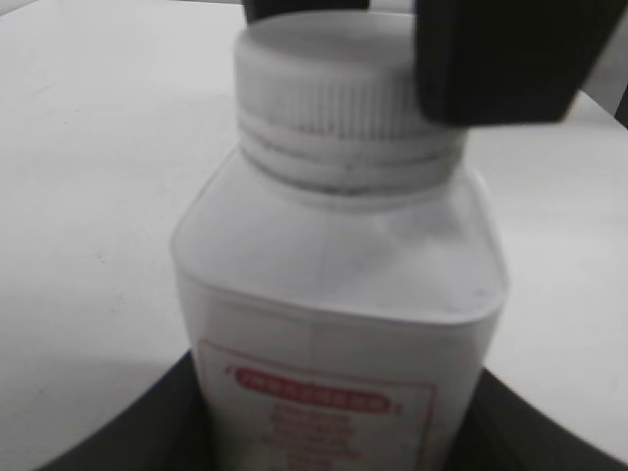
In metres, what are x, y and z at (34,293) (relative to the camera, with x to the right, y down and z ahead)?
(-0.103, 0.027, 0.179)

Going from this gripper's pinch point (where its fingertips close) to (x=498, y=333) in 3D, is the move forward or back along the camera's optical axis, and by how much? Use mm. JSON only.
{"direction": "forward", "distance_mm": 55}

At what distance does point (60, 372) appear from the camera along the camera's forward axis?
0.502 ft

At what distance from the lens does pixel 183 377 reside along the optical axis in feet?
0.305

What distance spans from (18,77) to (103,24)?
0.447ft

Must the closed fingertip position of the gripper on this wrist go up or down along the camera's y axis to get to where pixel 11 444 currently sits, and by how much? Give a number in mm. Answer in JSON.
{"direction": "down", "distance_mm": 26}

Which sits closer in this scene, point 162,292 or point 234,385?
point 234,385

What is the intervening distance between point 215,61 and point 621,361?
338mm

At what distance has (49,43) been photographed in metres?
0.402

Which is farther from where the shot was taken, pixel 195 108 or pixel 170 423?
pixel 195 108

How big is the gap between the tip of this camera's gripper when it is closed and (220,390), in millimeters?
42

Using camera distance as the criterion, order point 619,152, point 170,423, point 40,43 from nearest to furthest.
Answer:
point 170,423 → point 619,152 → point 40,43

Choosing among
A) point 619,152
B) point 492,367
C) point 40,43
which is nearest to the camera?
point 492,367

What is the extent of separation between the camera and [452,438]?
8.9 centimetres

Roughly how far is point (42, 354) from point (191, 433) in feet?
0.325

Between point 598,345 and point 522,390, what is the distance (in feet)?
0.129

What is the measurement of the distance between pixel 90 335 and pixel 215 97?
0.207m

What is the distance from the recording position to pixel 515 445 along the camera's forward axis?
7.0 centimetres

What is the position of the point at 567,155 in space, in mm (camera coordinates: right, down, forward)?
(151, -38, 290)

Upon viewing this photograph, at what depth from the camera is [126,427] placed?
0.078 m

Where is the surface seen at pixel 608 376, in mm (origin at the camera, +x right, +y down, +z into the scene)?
(98, 52, 162)

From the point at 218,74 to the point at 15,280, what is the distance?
0.752 feet

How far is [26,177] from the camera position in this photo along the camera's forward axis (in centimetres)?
24.1

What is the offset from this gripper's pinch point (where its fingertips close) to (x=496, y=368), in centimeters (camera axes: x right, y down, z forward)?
(5.8, 1.4, 4.3)

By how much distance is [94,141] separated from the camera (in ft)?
0.896

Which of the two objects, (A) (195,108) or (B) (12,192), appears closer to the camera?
(B) (12,192)

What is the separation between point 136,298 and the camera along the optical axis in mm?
179
